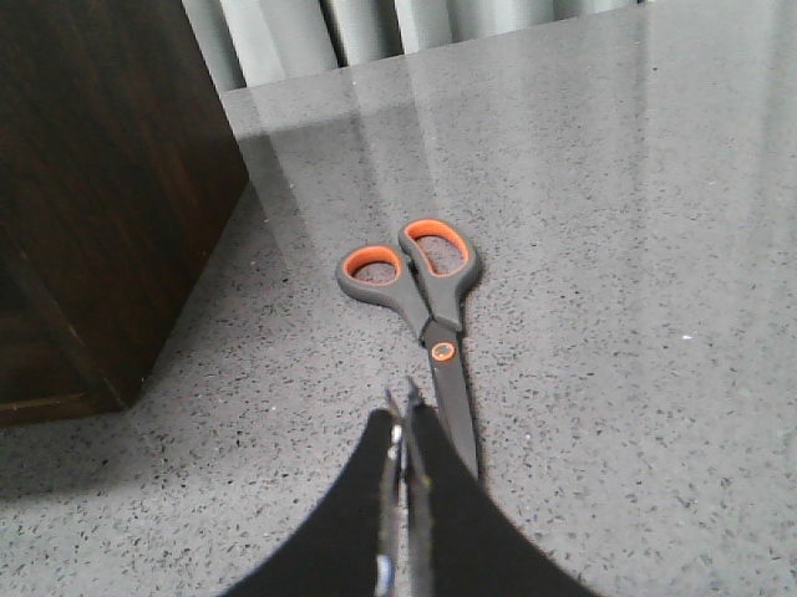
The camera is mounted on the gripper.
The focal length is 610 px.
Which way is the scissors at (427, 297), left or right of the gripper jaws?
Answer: right
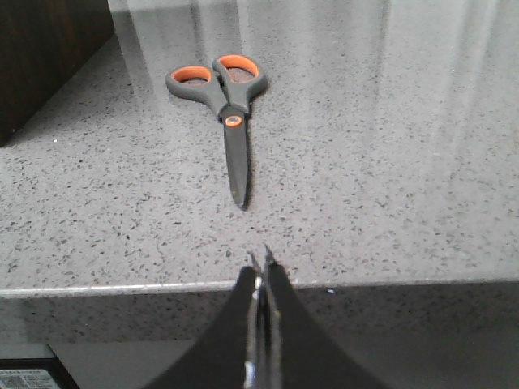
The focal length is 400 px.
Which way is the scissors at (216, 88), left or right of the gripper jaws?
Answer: left
